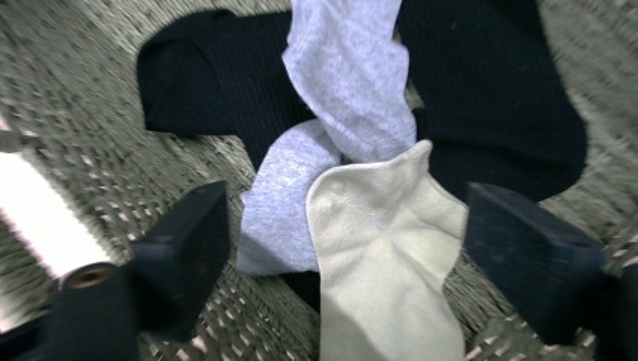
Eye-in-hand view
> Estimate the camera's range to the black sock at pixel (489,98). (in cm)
Depth: 17.2 cm.
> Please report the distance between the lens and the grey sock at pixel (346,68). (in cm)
It's roughly 16.3 cm from the lens.
